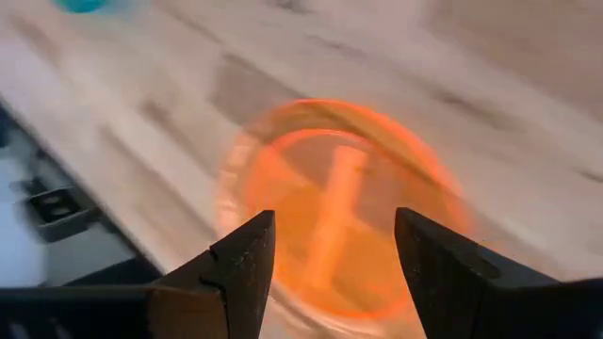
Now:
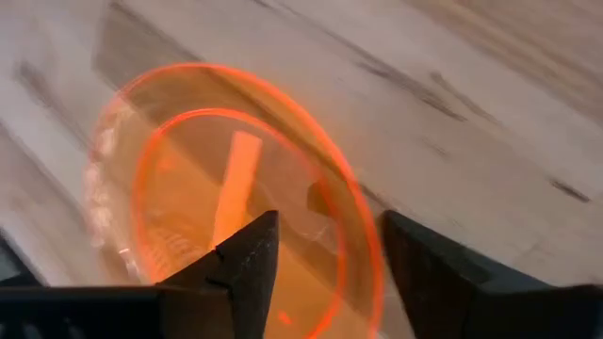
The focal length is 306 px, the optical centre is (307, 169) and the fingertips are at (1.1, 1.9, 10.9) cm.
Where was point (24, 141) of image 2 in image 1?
[146, 159]
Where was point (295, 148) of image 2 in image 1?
[391, 159]
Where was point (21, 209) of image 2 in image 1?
[142, 211]
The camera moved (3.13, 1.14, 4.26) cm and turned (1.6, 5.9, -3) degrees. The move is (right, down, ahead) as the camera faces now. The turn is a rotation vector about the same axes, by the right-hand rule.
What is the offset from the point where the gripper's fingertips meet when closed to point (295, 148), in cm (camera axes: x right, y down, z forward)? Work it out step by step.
Match in image 1: (391, 159)
Lens distortion: small
With the camera's turn undone = (391, 159) rotated by (-1.6, -5.9, 3) degrees = (358, 171)
Disparity in x = 358 - 295 = 63 px
Pixels from centre = 358 - 307 = 51 px
Depth = (focal length * move right - pixels from centre * move ahead) / disparity = (306 * 3.13 - 51 * 4.26) / 63 = (957.78 - 217.26) / 63 = 740.52 / 63 = 11.8 cm
Right of the camera = (x - centre x) * depth / focal length = (295 - 307) * 11.8 / 306 = -0.5 cm
Down from the camera = (y - centre y) * depth / focal length = (148 - 169) * 11.8 / 306 = -0.8 cm
Offset = (right, down, depth) - fingertips = (-0.5, -0.8, 11.8) - (1.1, 1.9, 10.9) = (-1.6, -2.7, 0.9) cm
Between the fingers? no
